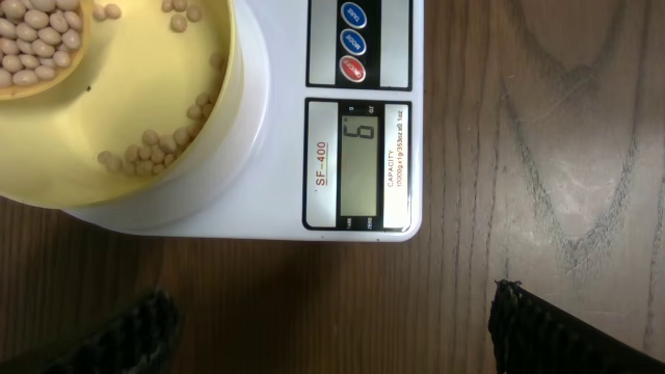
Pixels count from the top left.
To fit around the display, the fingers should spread 18 mm.
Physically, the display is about 51 mm in length.
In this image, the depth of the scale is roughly 174 mm.
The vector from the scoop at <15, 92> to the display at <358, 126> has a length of 151 mm.
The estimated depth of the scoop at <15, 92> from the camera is 139 mm.
